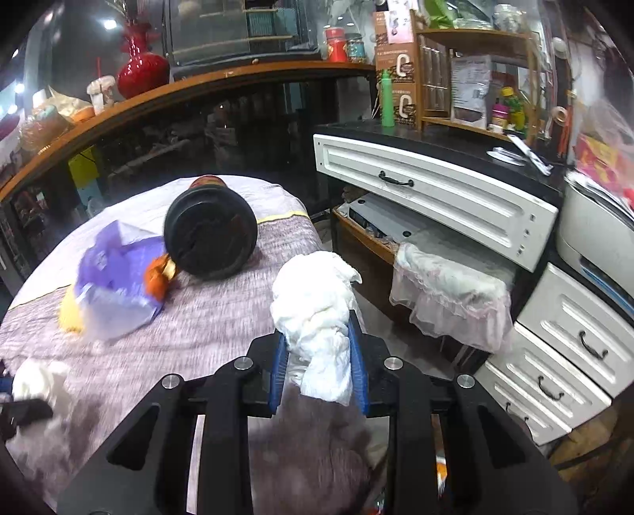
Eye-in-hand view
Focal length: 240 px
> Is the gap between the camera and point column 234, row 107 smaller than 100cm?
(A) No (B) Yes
A
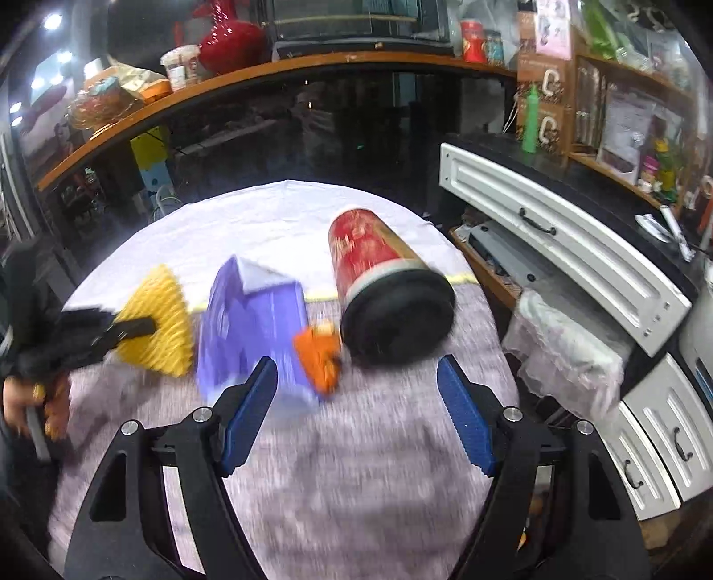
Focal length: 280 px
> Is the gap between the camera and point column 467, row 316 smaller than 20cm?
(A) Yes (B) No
B
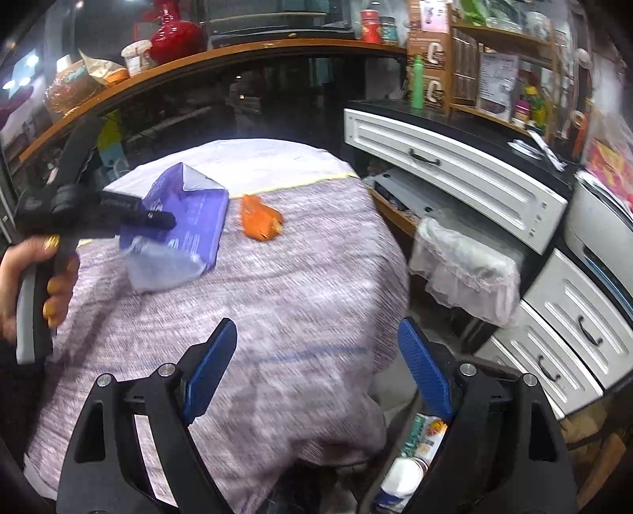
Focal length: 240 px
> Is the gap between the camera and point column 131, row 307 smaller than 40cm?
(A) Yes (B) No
A
